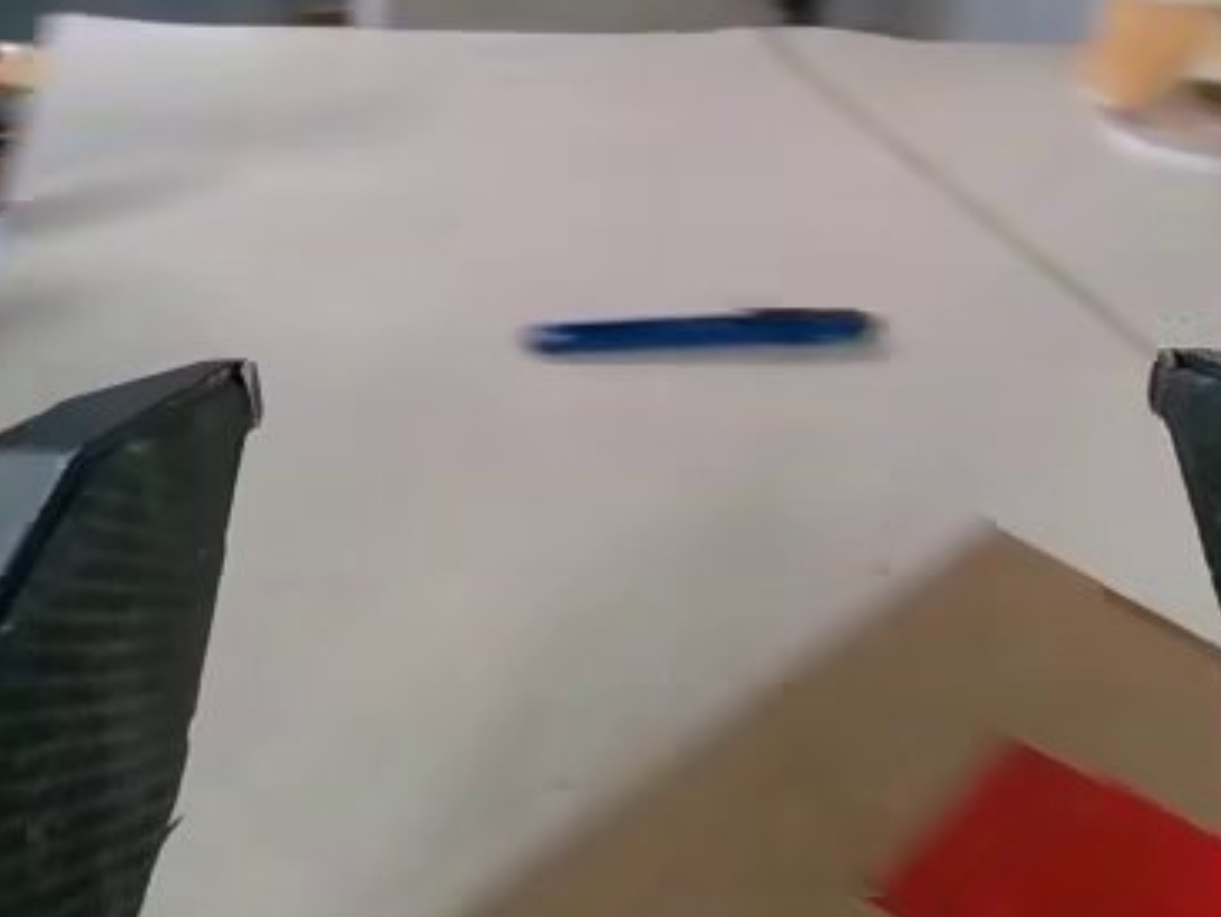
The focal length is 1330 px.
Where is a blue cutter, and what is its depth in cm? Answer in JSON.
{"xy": [697, 329], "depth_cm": 43.2}
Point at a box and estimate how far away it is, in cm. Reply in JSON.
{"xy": [777, 908], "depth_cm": 17.8}
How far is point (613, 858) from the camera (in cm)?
18.3
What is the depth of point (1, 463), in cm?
7.4
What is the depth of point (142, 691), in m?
0.08
